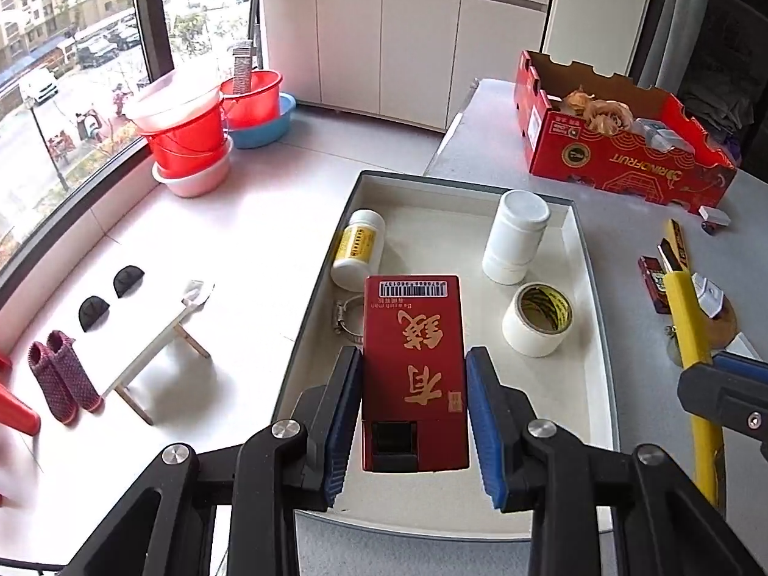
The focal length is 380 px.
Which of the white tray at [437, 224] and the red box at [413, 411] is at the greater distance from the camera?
the white tray
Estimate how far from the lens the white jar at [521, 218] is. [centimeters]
25.3 cm
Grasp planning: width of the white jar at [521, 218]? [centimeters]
3.7 cm
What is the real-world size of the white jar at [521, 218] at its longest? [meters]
0.076 m
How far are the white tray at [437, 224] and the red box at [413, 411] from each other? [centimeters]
25.0 cm
